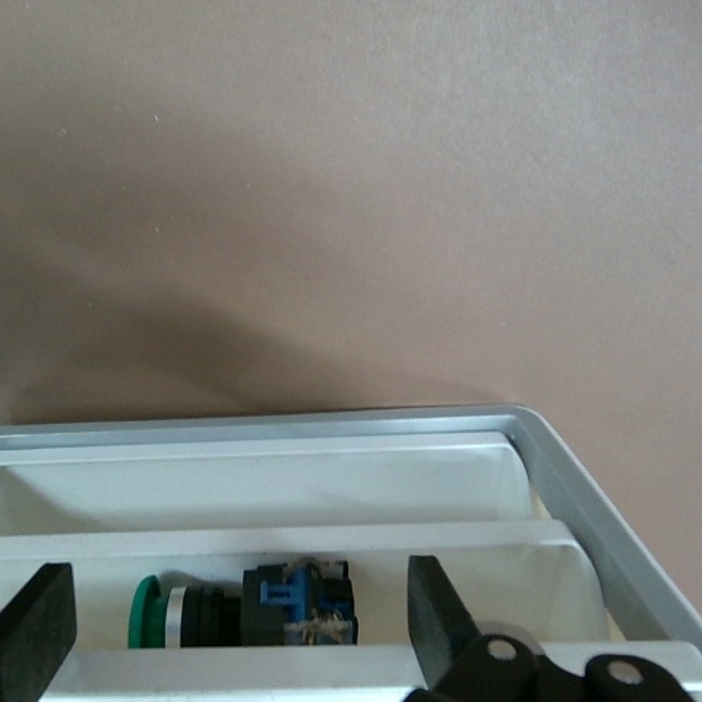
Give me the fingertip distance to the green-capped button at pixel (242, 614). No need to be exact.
Close to 3 centimeters.
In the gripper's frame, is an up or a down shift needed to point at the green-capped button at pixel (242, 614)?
The gripper should go down.
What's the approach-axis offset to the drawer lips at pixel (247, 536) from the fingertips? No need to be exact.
4 centimeters or so.
